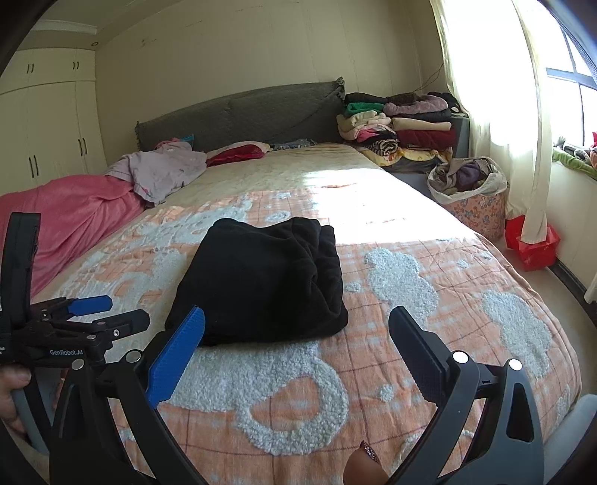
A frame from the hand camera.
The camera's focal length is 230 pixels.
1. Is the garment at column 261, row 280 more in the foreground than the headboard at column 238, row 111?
Yes
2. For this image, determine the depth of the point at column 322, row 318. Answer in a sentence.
It's about 201 mm away.
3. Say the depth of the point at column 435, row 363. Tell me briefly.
61 mm.
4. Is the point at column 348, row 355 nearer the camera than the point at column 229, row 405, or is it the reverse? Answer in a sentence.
It's the point at column 229, row 405.
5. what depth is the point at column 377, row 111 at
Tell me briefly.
1473 mm from the camera.
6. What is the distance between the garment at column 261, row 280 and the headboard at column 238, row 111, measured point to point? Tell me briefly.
Somewhere around 2080 mm.
